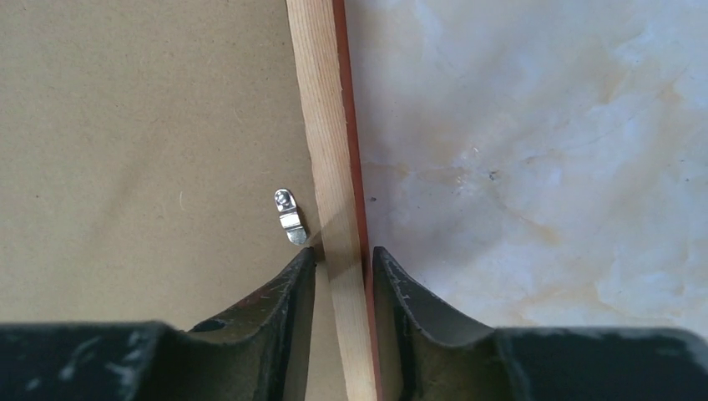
How far does the camera sit from the spot at pixel <297, 370> (cm)? -> 8.8
How far does the camera sit from the spot at pixel <257, 95> (cm)? -> 13.4
How far does the camera sit from the spot at pixel <502, 73> (cm)? -> 12.0
How far does the camera sit from the spot at pixel <204, 108> (cm)? -> 13.7
How far does the camera sit from the spot at pixel <478, 198> (cm)? -> 13.8
How far does the camera sit from the spot at pixel <196, 54> (cm)? -> 13.1
Estimate the distance between the camera and the spot at pixel <120, 166>. Measure in cm. -> 15.1
